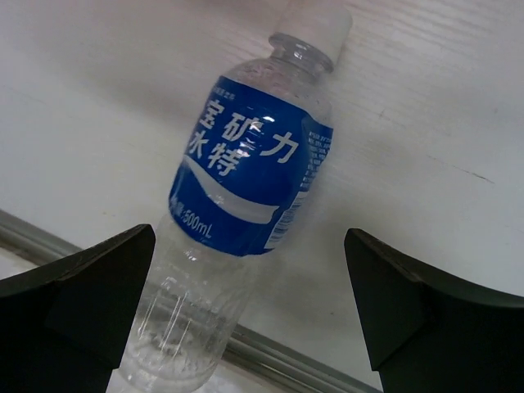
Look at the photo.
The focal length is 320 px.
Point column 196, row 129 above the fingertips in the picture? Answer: Yes
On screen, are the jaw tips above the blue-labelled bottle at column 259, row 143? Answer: No
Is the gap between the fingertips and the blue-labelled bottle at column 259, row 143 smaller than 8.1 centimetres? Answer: Yes
